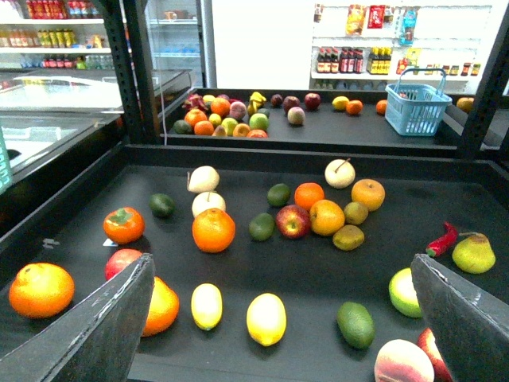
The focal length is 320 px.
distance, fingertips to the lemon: 0.448 m
